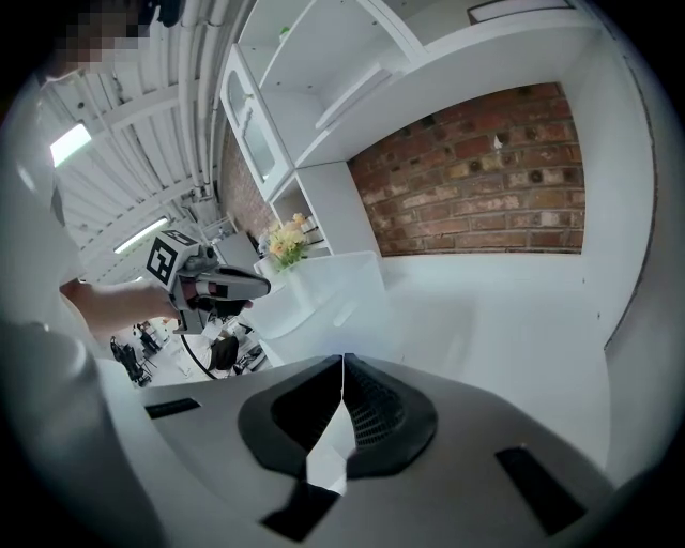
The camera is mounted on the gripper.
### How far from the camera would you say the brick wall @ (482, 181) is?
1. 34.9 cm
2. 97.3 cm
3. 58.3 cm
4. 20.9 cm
1.

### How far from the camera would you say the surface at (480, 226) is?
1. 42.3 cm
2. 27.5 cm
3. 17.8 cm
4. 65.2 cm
1.

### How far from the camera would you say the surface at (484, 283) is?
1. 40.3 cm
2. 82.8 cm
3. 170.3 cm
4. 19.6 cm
1.

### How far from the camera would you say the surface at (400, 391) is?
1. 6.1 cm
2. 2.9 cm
1.

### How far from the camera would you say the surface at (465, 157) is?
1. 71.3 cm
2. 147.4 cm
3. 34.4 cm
3.

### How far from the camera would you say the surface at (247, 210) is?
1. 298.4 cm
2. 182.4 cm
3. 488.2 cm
2.

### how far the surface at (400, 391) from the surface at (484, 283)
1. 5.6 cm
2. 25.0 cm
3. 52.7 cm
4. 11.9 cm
3.

